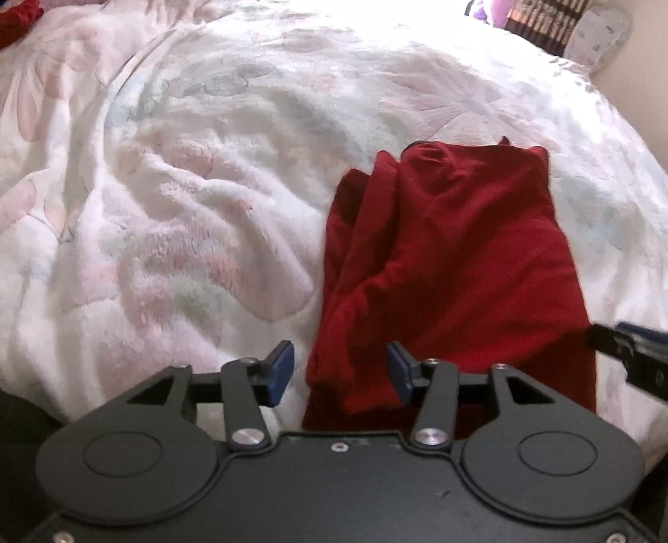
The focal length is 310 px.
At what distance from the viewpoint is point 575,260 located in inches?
9.54

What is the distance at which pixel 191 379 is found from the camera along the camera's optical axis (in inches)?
3.56

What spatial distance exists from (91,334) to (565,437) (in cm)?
24.6

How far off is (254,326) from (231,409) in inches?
5.35

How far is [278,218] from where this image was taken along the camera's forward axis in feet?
0.810

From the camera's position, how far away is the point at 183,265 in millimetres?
206

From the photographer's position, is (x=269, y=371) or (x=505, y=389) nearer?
(x=505, y=389)

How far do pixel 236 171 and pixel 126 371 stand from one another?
222 mm

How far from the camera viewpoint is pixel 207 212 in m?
0.239

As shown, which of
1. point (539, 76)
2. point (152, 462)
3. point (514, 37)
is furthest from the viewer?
point (514, 37)

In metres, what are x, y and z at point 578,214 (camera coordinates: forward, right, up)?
(0.280, 0.287, 0.066)

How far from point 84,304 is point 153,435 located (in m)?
0.183

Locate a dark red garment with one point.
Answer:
[451,267]

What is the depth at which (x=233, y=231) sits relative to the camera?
0.763 feet

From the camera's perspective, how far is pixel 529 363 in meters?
0.156

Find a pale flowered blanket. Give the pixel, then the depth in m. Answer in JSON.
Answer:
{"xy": [188, 208], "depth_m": 0.240}

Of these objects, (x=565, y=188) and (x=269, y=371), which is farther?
(x=565, y=188)

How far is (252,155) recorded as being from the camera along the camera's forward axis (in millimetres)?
325

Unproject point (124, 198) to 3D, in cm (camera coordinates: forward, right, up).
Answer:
(26.1, -21.6, 7.4)
